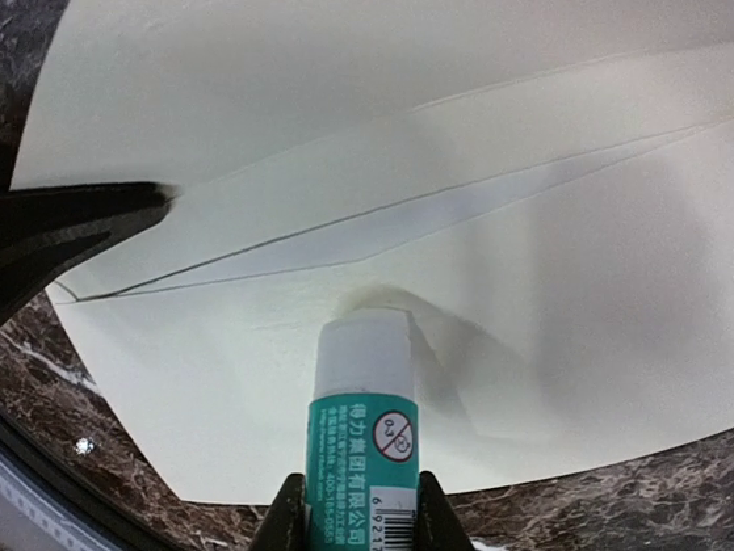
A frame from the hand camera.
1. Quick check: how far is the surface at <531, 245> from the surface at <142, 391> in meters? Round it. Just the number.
0.13
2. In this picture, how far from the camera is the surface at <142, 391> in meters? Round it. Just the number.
0.14
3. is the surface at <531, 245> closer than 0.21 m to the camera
Yes.
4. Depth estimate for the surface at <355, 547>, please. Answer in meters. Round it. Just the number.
0.07
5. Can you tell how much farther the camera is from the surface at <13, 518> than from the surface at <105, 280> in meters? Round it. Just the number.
0.12
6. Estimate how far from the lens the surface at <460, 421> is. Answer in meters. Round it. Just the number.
0.12
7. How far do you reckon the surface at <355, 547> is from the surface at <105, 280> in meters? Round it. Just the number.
0.10
